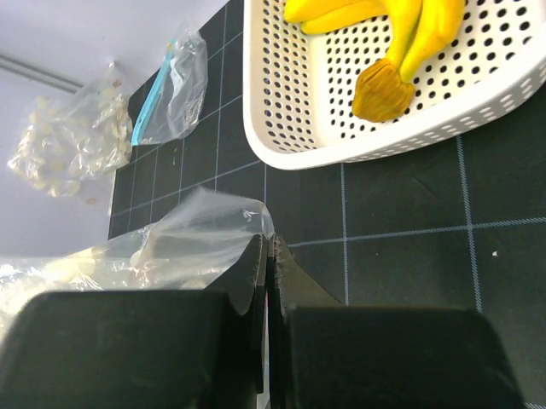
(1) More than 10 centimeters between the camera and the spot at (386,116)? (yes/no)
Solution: Yes
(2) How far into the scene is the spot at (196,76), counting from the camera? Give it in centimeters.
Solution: Its depth is about 53.8 centimeters.
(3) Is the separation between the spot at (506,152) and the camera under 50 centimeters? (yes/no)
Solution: Yes
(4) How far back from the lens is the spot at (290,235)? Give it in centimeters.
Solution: Somewhere near 35.3 centimeters.
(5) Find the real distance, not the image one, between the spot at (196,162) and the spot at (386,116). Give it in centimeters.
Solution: I get 33.1 centimeters.
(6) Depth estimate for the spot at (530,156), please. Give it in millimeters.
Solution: Its depth is about 213 millimeters.
